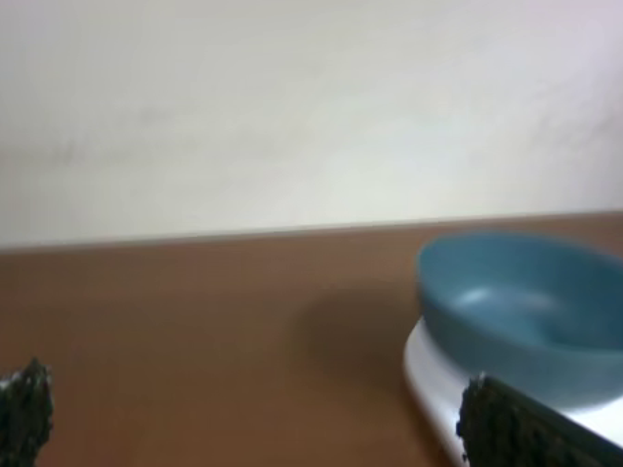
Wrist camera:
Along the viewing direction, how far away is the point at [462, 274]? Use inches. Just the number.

16

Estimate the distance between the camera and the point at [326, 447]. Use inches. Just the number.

12

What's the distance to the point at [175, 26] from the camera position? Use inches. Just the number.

20

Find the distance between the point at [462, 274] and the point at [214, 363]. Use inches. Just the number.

9

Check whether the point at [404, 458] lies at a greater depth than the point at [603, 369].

yep

